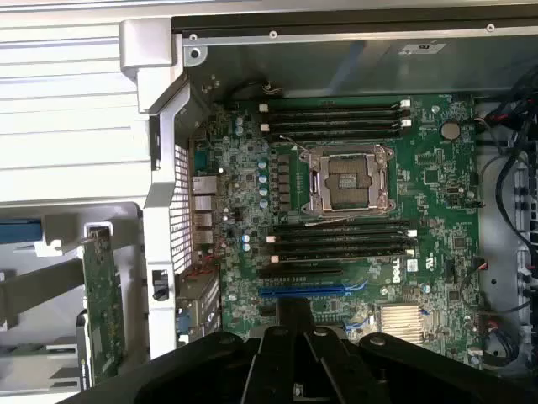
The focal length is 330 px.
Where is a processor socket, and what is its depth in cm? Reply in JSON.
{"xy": [348, 176], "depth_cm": 35.4}
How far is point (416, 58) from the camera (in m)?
0.263
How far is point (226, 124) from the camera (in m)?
0.355
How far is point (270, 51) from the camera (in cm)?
22.6
